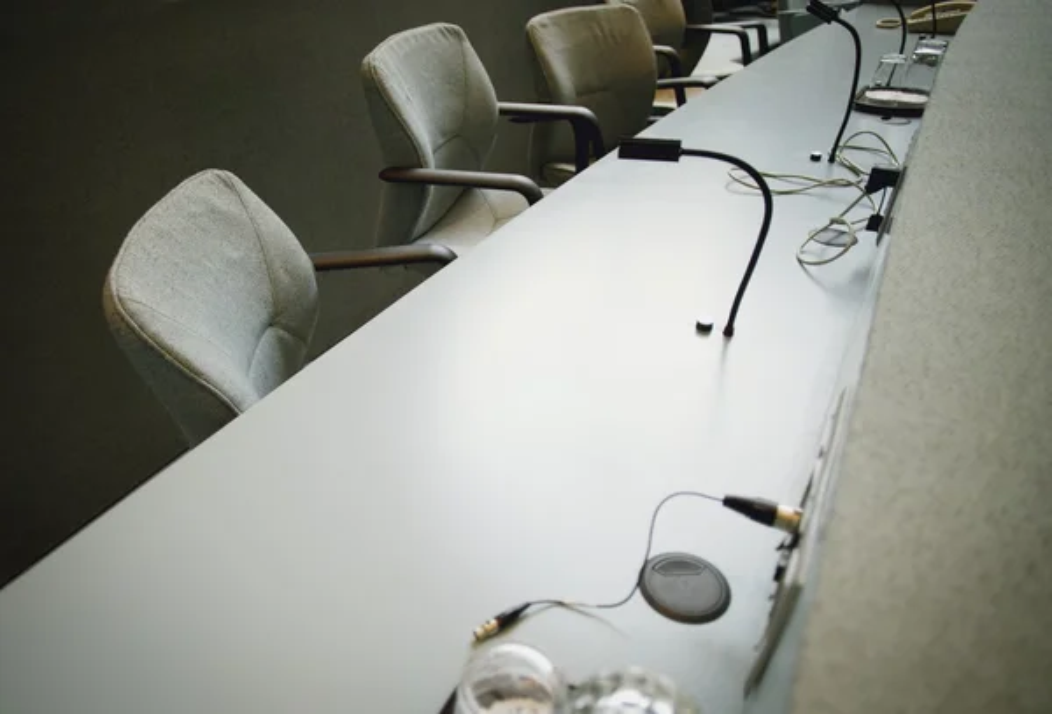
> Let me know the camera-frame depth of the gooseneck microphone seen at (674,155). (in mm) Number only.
1271
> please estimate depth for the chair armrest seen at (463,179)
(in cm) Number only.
200.0
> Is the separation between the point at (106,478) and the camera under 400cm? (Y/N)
Y
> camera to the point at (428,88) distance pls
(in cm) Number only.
208.2
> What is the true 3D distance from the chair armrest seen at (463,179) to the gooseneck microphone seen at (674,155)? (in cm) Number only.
82.9
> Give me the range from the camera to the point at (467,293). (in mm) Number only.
1439
